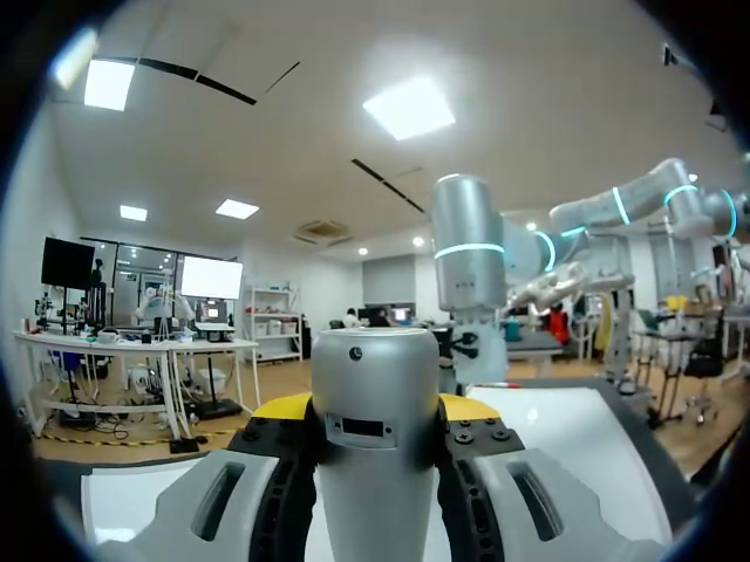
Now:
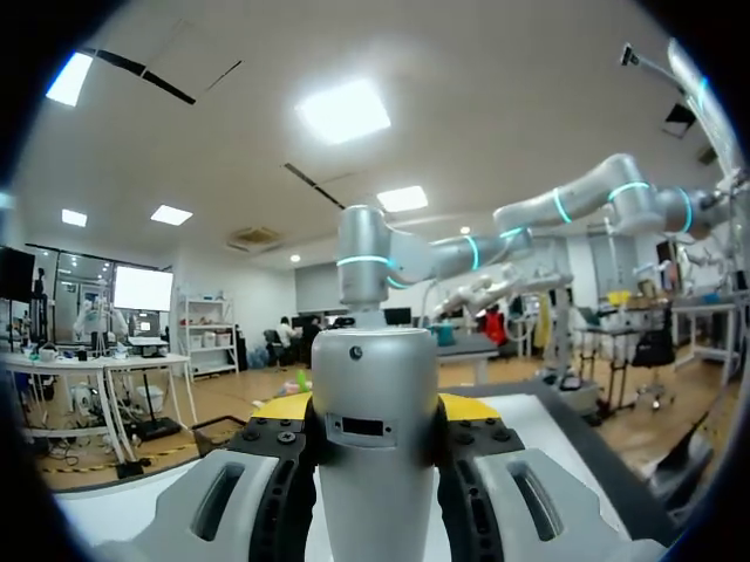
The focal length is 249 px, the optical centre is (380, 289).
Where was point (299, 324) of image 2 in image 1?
[365, 316]
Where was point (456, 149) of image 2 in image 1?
[520, 144]
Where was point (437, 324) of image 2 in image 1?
[504, 320]
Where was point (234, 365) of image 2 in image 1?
[299, 353]
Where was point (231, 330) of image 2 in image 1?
[297, 319]
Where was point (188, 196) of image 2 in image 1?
[254, 191]
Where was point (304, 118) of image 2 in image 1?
[368, 115]
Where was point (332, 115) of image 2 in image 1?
[397, 112]
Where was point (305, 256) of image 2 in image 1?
[373, 250]
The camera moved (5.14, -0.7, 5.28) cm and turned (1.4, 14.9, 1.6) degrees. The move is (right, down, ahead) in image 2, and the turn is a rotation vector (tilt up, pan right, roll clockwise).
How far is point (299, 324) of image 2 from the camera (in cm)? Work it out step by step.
Match in image 1: (365, 316)
Lens distortion: small
Without the rotation = (365, 316) rotated by (-1.4, -14.9, -1.6) degrees = (298, 325)
Parallax in x = 298 - 299 = -1 px, too small to triangulate
Estimated depth ≈ 580.8 cm
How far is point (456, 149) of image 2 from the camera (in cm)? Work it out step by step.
Match in image 1: (520, 144)
Lens distortion: too large to triangulate
Estimated depth ≈ 225.5 cm
